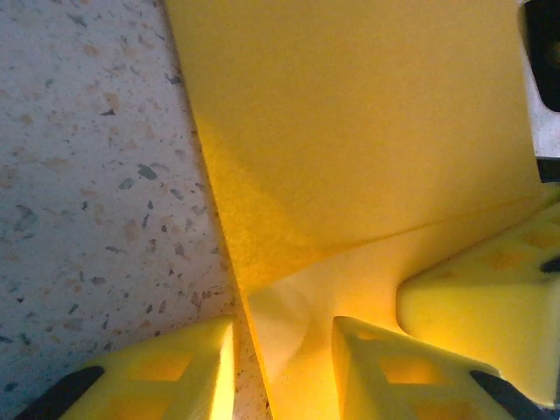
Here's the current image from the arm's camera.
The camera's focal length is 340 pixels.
1. Estimate the camera's range to the spot at (23, 75). In millimetres, please. Reply in plain English.
Somewhere near 69 mm.
2. The spot at (378, 233) farther than the spot at (118, 98) by, in millimetres? Reply in plain English.
The spot at (378, 233) sits 23 mm further back.
3. Which is farther out, the spot at (81, 151) or the spot at (350, 154)? Reply in plain English.
The spot at (350, 154) is the farther one.
4. Of the two, the spot at (290, 344) and the spot at (73, 303), which is closest to the camera? Reply in plain English.
Looks like the spot at (73, 303).
5. How far apart are the spot at (290, 344) and the spot at (350, 154) in real space, point to point, in millimetres? Reply in plain English.
My estimate is 58 mm.
